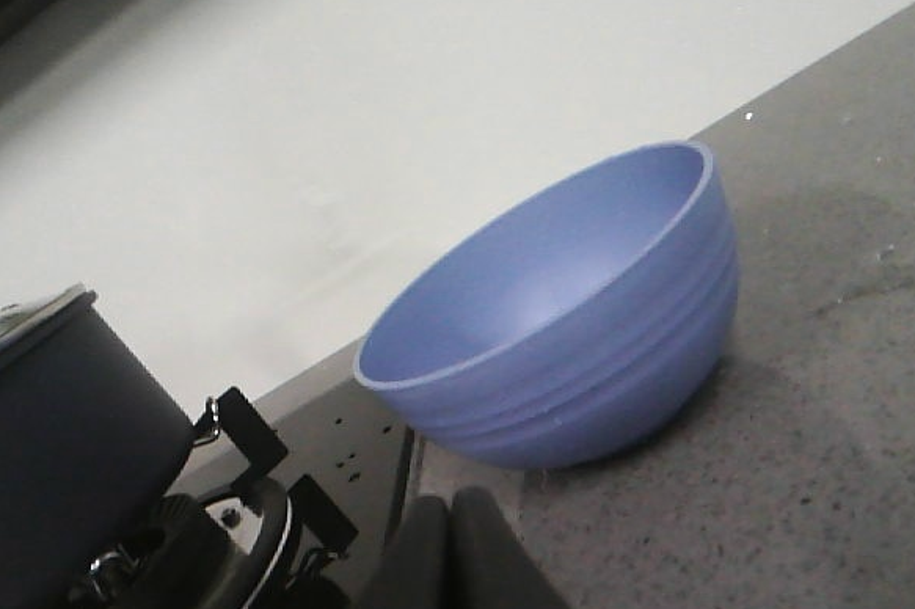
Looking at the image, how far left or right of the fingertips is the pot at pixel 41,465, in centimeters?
Roughly 15.2 centimeters left.
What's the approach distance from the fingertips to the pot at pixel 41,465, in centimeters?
15.7 centimeters more.
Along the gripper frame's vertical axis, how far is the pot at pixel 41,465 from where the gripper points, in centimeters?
You'd move 7.5 centimeters down.
